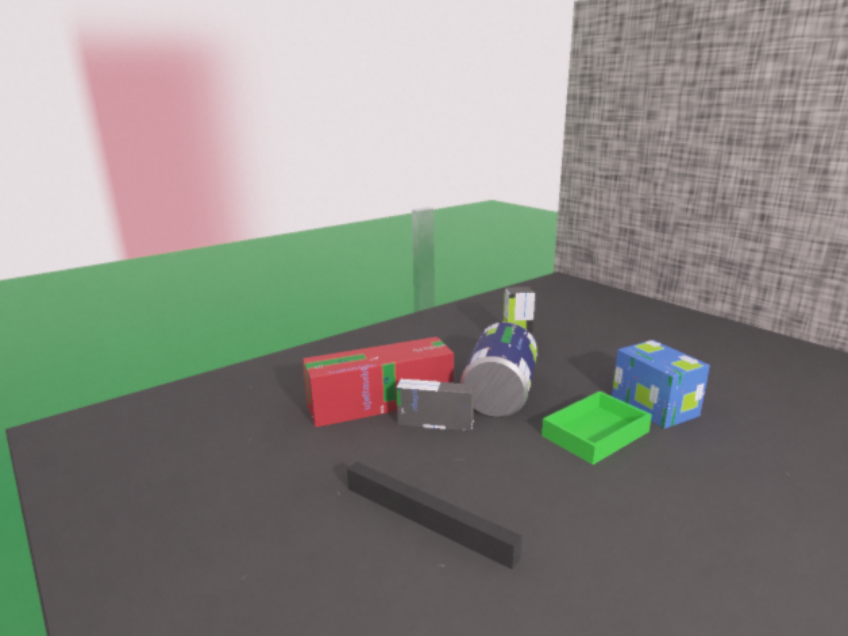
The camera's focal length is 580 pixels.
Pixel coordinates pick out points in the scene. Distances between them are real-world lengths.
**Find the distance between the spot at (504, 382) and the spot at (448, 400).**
6.3cm.

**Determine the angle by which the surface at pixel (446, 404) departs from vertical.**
0 deg.

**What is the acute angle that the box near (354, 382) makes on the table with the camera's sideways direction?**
21 deg.

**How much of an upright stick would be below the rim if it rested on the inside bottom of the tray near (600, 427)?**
1.7cm.

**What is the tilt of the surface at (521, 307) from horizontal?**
90 deg.

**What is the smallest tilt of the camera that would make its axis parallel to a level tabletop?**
21 deg.

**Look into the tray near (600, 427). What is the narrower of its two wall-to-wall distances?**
5.8cm.

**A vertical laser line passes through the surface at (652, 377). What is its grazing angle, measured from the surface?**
0 deg.

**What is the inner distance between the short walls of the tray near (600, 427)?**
8.7cm.

